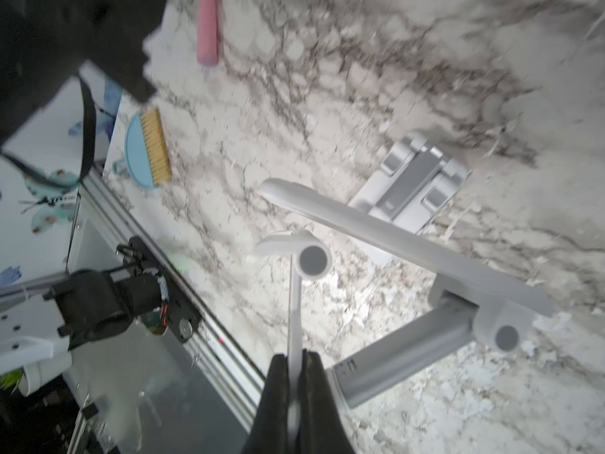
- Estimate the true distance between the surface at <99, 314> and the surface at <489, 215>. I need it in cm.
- Best guess: 45.0 cm.
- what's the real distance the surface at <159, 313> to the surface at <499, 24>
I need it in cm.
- I get 54.3 cm.
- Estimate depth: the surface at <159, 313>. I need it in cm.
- That's 42.5 cm.
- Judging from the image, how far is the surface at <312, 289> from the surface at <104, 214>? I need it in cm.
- Approximately 46.2 cm.
